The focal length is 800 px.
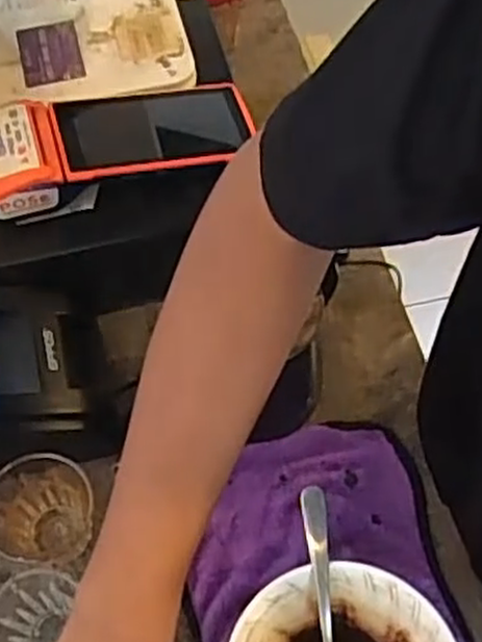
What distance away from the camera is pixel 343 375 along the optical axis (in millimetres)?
651

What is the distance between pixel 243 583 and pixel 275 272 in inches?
10.52

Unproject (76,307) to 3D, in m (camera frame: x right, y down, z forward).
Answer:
(-0.137, -0.011, 0.663)

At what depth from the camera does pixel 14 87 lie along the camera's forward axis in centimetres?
64.8

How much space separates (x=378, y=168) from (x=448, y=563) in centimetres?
34.8

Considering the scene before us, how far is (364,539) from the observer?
0.58 meters

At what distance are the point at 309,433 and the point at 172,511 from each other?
0.23 m

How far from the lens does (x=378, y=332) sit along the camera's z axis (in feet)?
2.23

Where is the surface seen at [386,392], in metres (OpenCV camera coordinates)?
(0.117, 0.059, 0.646)

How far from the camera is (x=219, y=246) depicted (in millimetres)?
388

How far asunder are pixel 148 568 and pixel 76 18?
0.48 metres

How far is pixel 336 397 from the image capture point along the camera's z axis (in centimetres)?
64.4

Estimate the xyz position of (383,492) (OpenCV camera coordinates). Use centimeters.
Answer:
(10.8, 13.1, 60.2)

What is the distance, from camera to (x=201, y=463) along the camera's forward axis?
0.41 m

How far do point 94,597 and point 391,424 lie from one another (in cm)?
30.5

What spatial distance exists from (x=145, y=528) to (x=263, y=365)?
0.10 metres

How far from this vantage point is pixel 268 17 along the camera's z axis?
870mm

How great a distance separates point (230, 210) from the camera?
0.39 metres
